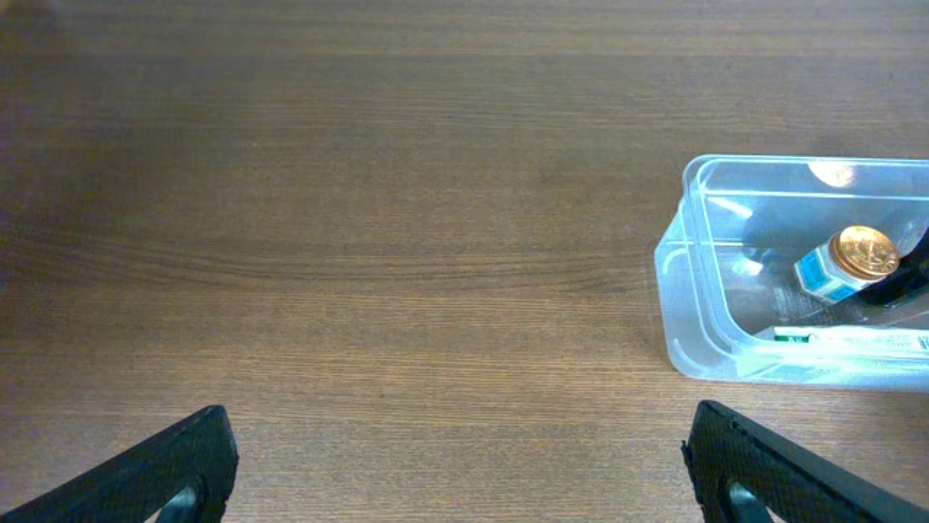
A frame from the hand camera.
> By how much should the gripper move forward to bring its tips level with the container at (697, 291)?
About 6.9 in.
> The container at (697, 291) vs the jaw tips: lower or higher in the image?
Higher.
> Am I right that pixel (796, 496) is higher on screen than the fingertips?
No.
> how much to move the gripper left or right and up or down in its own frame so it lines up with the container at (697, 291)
5.5 in right / 2.6 in down.
